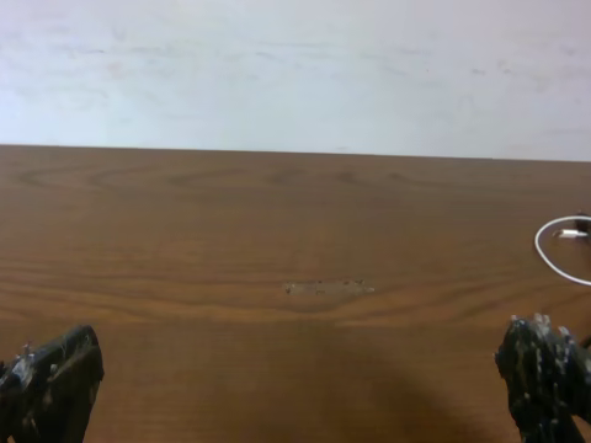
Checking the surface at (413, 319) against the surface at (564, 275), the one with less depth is the surface at (413, 319).
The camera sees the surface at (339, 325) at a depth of 0.324 metres.
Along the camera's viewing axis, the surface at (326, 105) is 0.579 metres out.
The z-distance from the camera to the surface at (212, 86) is 0.560 metres.
